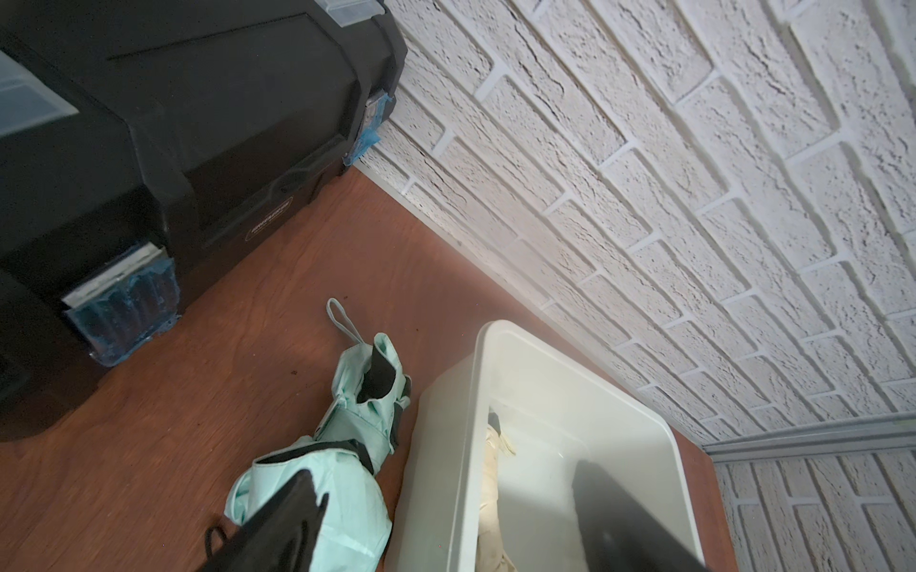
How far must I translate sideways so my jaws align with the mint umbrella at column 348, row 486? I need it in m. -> To line the gripper up with the mint umbrella at column 348, row 486, it needs to move 0.069 meters to the left.
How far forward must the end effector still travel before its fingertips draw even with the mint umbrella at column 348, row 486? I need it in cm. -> In the pointing direction, the distance still to close between the jaws and the mint umbrella at column 348, row 486 is 7.6 centimeters.
